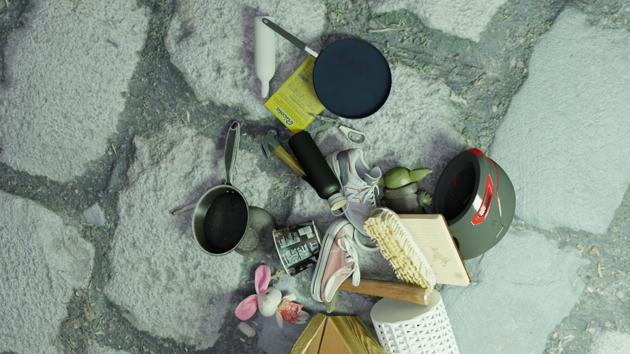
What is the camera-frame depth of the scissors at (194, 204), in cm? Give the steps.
Edges: (173, 215), (225, 183)
Physical size parallel to the image plane ≈ 17.1 cm
Apparent size = √((225 - 173)² + (215 - 183)²) = 61 px
Focal length ≈ 450 px
Distance from the camera = focal length · physical size / apparent size = 450 · 17.1 / 61 = 126.1 cm
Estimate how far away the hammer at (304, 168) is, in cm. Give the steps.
Edges: (263, 137), (346, 205)
Physical size parallel to the image plane ≈ 27.7 cm
Apparent size = √((346 - 263)² + (205 - 137)²) = 107 px
Distance from the camera = focal length · physical size / apparent size = 450 · 27.7 / 107 = 116.5 cm
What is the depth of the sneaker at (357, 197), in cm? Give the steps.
Edges: (340, 150), (368, 236)
Physical size parallel to the image plane ≈ 22.3 cm
Apparent size = √((368 - 340)² + (236 - 150)²) = 90 px
Distance from the camera = focal length · physical size / apparent size = 450 · 22.3 / 90 = 111.5 cm
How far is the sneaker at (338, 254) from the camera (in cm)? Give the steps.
Edges: (345, 218), (322, 302)
Physical size parallel to the image plane ≈ 21.6 cm
Apparent size = √((345 - 322)² + (302 - 218)²) = 87 px
Distance from the camera = focal length · physical size / apparent size = 450 · 21.6 / 87 = 111.7 cm
